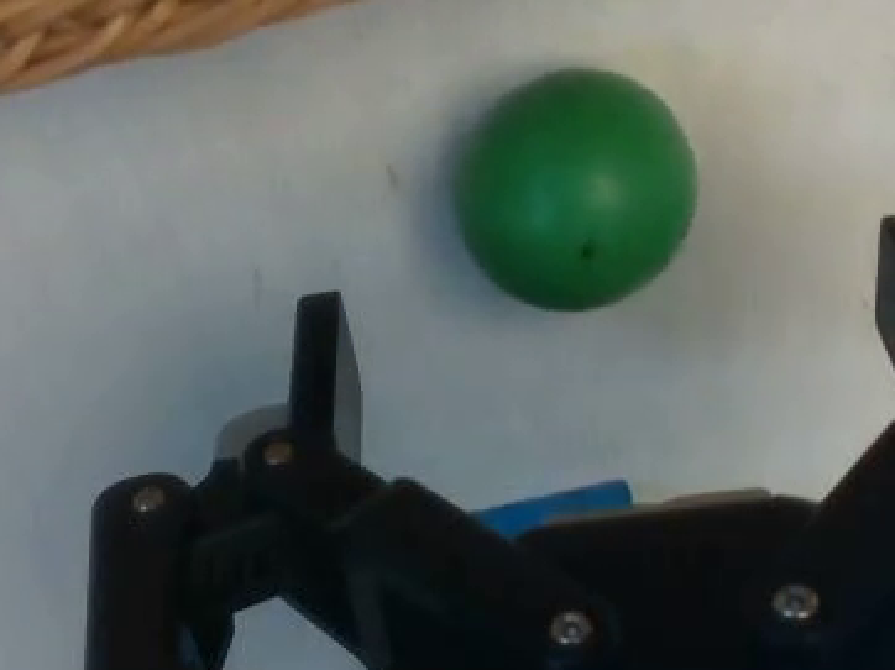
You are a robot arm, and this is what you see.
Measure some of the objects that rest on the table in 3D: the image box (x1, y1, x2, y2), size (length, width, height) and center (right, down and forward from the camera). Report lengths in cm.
- green ball: [455, 69, 697, 312], [4.0, 3.7, 4.3], [2.2, -3.1, 28.0] cm

